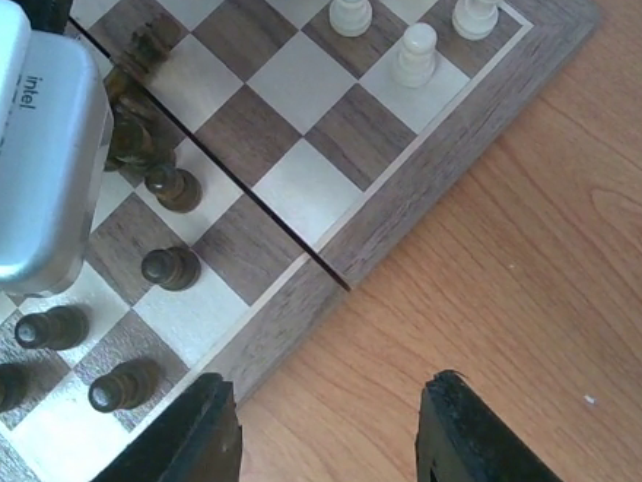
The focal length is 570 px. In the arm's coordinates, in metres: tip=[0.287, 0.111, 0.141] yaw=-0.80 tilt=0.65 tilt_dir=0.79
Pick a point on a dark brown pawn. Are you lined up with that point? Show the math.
Dark brown pawn: pixel (62, 327)
Where the gripper would land if lowered vertically: (333, 352)
Gap right in the picture ~ -0.091 m
Gap up in the picture ~ 0.009 m
Picture right, in the arm's axes = (cos(yaw), sin(yaw)) = (cos(-0.80), sin(-0.80)) = (0.697, -0.717)
Picture up, in the arm's axes = (-sin(yaw), cos(yaw)) = (0.717, 0.697)
Move = gap right * picture right + gap up * picture up = -0.091 * (0.697, -0.717) + 0.009 * (0.717, 0.697) = (-0.057, 0.072) m
New position = tip + move = (0.287, 0.111) + (-0.057, 0.072) = (0.230, 0.183) m
Length of the move = sqrt((-0.057)**2 + 0.072**2) = 0.092 m
Lined up (within 0.02 m)? 0.092 >= 0.02, so no
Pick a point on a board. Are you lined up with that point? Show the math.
Board: pixel (321, 159)
Where the gripper would land if lowered vertically: (333, 352)
Gap right in the picture ~ -0.005 m
Gap up in the picture ~ 0.070 m
Picture right, in the arm's axes = (cos(yaw), sin(yaw)) = (cos(-0.80), sin(-0.80)) = (0.697, -0.717)
Picture up, in the arm's axes = (-sin(yaw), cos(yaw)) = (0.717, 0.697)
Move = gap right * picture right + gap up * picture up = -0.005 * (0.697, -0.717) + 0.070 * (0.717, 0.697) = (0.047, 0.052) m
New position = tip + move = (0.287, 0.111) + (0.047, 0.052) = (0.334, 0.163) m
Length of the move = sqrt(0.047**2 + 0.052**2) = 0.070 m
Lined up (within 0.02 m)? 0.070 >= 0.02, so no
